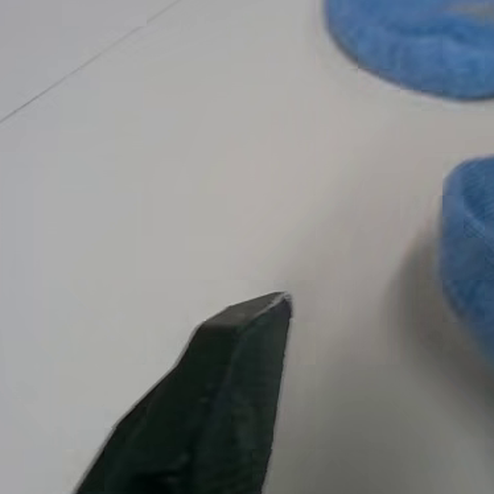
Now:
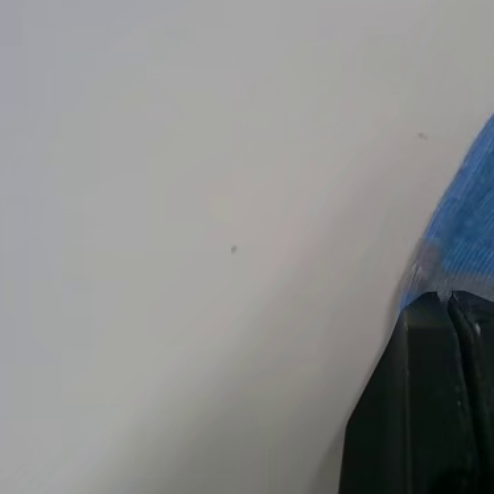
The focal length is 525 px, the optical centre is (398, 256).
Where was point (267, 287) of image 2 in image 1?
out of view
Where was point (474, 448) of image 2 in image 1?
on the gripper
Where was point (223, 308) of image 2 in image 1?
out of view
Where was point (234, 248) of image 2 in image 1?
out of view
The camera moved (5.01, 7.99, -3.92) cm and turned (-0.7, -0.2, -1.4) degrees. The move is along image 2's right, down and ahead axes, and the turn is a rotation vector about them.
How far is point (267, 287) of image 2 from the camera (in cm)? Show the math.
In image 1: out of view, so can't triangulate
Depth ≈ 10.6 cm
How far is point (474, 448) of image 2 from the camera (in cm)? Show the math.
In image 1: it moves with the camera, so can't triangulate
Depth ≈ 5.9 cm
